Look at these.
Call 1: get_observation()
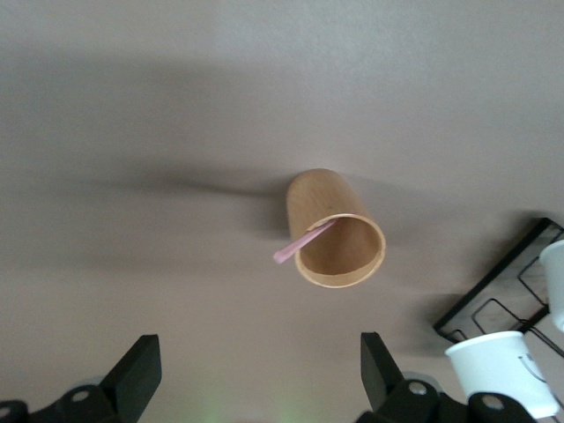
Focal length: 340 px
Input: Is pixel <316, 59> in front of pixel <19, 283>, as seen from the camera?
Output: yes
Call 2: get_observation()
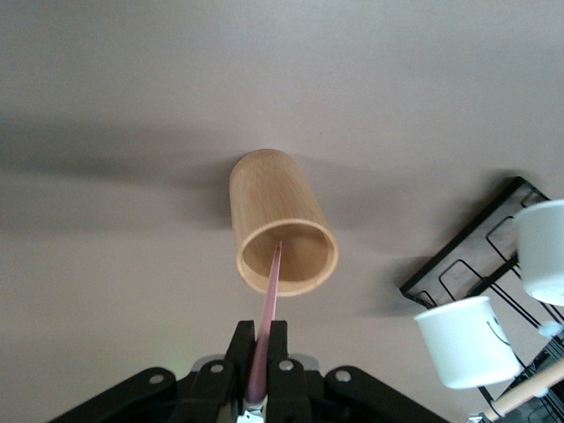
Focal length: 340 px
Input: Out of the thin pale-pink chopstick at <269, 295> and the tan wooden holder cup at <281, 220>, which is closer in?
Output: thin pale-pink chopstick
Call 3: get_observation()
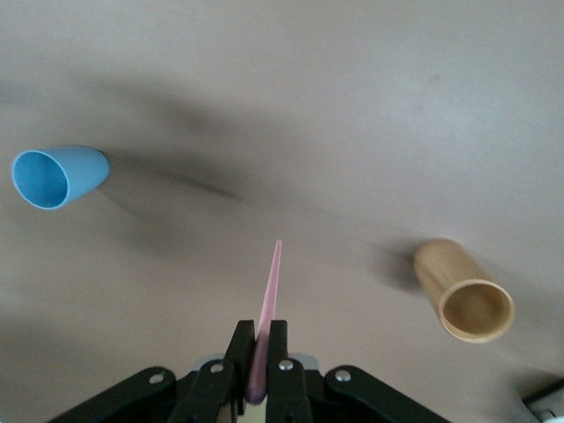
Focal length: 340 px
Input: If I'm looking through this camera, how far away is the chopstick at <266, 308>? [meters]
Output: 0.180
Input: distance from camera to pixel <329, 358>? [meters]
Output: 0.578
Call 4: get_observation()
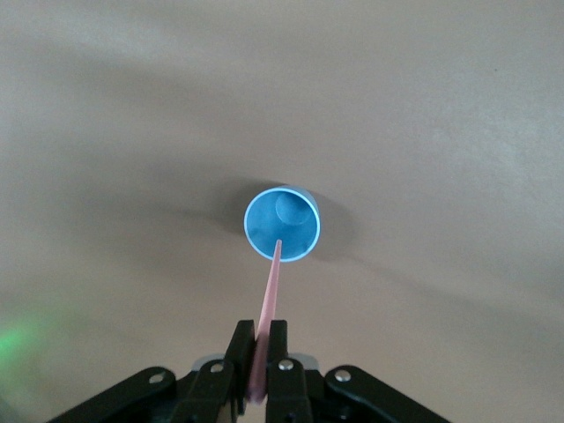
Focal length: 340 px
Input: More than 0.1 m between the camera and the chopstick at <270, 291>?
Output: yes
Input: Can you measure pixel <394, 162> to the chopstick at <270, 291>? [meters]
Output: 0.283
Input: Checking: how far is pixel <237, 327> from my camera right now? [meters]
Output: 0.151
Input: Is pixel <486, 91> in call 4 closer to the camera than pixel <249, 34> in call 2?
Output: no
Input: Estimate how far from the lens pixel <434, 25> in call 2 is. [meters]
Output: 0.305
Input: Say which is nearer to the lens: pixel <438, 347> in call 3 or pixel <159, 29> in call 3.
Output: pixel <159, 29> in call 3
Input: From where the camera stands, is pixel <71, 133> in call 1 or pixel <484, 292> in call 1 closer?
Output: pixel <71, 133> in call 1
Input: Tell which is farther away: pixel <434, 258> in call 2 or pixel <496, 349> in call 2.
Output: pixel <434, 258> in call 2
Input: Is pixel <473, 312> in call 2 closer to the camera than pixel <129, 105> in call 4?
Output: yes
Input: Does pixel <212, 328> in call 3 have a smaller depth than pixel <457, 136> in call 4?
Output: no
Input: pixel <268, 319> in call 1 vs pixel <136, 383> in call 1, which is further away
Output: pixel <268, 319> in call 1
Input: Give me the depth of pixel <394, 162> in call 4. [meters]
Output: 0.419
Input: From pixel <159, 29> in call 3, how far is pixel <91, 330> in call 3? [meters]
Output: 0.533
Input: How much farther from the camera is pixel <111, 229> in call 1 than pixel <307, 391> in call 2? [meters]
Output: 0.319
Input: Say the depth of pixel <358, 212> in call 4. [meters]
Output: 0.439
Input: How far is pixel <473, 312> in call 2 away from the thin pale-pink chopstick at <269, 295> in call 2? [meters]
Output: 0.299
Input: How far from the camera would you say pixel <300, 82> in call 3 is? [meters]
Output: 0.452
